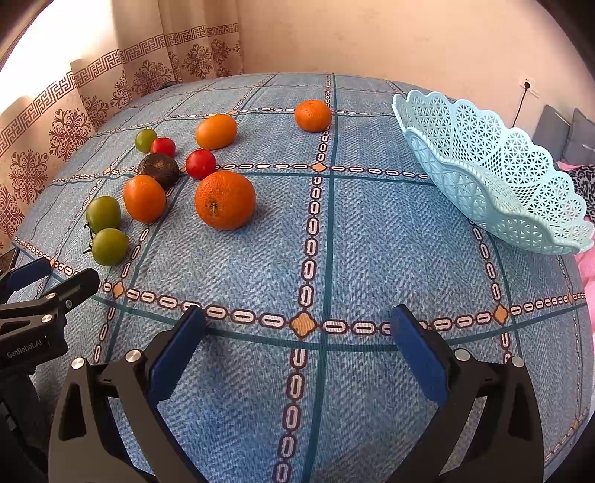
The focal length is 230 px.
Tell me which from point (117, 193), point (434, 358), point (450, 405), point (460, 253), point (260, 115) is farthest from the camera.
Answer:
point (260, 115)

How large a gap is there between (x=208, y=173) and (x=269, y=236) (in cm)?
8.6

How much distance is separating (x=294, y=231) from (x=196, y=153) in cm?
11.2

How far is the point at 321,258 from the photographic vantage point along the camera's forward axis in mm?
133

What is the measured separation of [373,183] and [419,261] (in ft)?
0.25

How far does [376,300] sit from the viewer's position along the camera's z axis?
11.7 cm

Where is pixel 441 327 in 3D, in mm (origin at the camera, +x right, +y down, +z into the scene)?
(80, 46, 101)

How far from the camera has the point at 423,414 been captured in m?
0.08

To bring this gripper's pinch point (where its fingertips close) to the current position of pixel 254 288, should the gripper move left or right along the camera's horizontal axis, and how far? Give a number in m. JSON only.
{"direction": "left", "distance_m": 0.024}

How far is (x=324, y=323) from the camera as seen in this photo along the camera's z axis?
111 mm

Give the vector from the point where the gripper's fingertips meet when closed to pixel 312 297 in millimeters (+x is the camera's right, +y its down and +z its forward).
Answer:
(9, -8, -9)

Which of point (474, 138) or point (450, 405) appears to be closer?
point (450, 405)

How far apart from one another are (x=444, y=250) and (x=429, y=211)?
3.6 cm

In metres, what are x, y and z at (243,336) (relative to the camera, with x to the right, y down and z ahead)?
(-0.026, 0.047, 0.109)

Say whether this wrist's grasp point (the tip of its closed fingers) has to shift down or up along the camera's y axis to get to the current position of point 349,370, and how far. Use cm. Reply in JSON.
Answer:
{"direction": "down", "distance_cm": 2.5}

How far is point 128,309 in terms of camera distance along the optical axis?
0.12 meters

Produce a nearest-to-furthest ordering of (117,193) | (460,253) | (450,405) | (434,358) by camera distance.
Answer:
1. (450,405)
2. (434,358)
3. (460,253)
4. (117,193)

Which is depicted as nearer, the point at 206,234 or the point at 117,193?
the point at 206,234

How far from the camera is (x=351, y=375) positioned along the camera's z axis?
95 mm

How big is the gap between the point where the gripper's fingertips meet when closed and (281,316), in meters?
0.02

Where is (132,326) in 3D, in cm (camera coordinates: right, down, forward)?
(-9.9, 5.1, 10.8)

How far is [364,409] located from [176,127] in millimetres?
348

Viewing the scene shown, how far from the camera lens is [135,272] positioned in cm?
13.0

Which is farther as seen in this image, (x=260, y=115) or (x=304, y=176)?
(x=260, y=115)

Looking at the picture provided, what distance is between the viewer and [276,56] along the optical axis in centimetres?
82.8

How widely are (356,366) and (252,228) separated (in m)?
0.10

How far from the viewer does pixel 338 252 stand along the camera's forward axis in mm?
136
